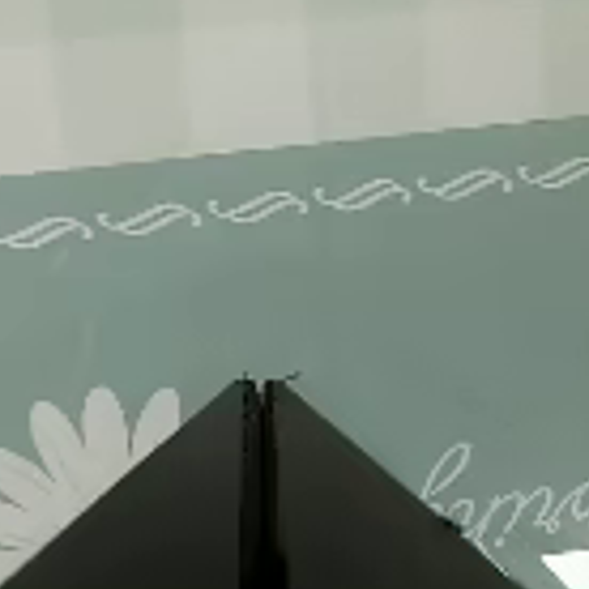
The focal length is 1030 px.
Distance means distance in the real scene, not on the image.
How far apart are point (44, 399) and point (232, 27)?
0.433 ft

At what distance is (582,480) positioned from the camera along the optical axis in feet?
1.221

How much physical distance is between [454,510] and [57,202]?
6.86 inches

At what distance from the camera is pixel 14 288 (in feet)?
1.047

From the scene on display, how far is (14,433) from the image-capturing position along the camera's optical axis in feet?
1.085

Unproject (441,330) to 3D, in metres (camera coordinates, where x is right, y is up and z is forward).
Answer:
(0.050, -0.012, 0.349)

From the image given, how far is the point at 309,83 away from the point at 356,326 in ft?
0.269

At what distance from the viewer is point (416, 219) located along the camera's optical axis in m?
0.338

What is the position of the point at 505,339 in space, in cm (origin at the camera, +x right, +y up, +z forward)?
(7.2, -1.5, 35.4)

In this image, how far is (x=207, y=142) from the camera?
12.55 inches

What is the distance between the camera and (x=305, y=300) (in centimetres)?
33.8

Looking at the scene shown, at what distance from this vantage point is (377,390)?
350 millimetres

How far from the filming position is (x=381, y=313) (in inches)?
13.52

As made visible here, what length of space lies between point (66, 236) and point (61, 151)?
0.088ft

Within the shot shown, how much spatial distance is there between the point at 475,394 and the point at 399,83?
0.363 ft

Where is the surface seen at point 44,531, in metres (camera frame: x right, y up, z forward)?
(-0.083, -0.078, 0.341)

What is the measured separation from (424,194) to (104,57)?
111 mm

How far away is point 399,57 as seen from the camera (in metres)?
0.323
